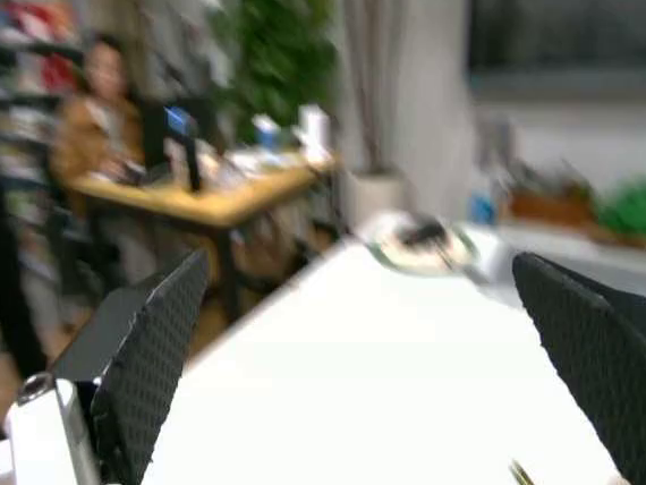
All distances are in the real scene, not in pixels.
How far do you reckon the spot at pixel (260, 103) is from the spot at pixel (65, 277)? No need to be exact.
Around 1.4 metres
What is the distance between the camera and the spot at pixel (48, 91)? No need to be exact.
Around 2.3 metres
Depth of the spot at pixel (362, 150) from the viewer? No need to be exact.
Around 2.8 metres
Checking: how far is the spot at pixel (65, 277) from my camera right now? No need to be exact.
Around 1.8 metres
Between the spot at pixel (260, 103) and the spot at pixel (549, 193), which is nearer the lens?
The spot at pixel (549, 193)
